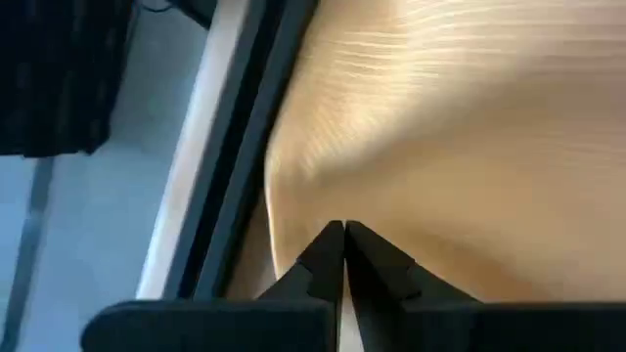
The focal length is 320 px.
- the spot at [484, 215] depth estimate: 11.5 centimetres
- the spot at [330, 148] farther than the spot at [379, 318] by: 7.2 centimetres
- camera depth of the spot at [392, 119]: 12.7 centimetres
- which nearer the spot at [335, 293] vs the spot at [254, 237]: the spot at [335, 293]
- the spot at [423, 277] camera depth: 6.6 centimetres
